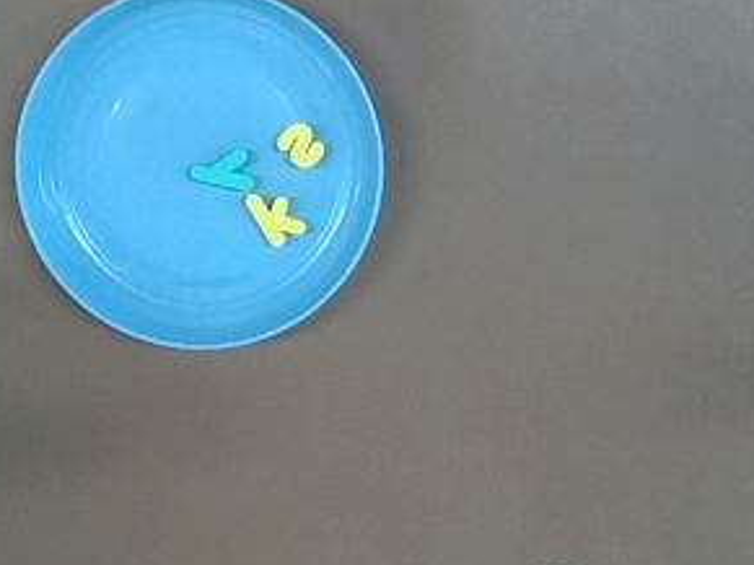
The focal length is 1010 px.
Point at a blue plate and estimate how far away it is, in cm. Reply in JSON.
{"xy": [161, 229], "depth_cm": 56.4}
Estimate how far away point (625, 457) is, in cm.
58.7
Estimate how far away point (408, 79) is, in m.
0.56
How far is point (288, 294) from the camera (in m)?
0.56
